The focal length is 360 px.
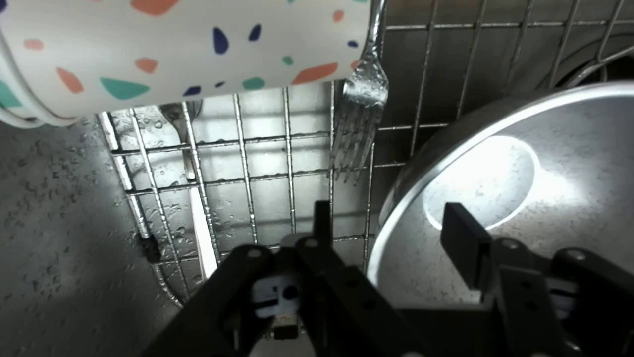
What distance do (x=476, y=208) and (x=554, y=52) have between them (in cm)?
11.2

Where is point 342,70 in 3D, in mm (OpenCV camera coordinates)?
(9, -44, 145)

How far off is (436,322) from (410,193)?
0.261ft

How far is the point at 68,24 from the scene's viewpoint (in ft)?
0.32

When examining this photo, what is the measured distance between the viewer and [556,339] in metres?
0.07

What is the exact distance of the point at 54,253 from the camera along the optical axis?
0.17 meters

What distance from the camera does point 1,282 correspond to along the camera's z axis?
0.469 ft

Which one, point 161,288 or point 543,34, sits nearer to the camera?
point 543,34

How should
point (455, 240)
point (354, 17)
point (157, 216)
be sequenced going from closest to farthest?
1. point (354, 17)
2. point (455, 240)
3. point (157, 216)

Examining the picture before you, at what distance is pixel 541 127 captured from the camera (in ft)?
0.75

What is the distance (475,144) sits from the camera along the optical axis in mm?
151

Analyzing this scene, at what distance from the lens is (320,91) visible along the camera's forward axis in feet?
0.72

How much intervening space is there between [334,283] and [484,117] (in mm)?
113

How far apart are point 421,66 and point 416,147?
0.180 feet

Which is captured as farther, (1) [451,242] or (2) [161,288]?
(2) [161,288]

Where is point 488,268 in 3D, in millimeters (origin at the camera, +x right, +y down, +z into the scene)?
(52, 27, 111)

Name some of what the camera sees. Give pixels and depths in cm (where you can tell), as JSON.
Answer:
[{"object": "fork", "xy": [365, 87], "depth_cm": 20.6}, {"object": "wire grid", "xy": [291, 183]}, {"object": "bowl", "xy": [425, 277], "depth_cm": 26.8}, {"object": "speckled cup", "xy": [197, 45], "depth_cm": 11.2}]

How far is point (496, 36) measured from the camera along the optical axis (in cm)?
21.3
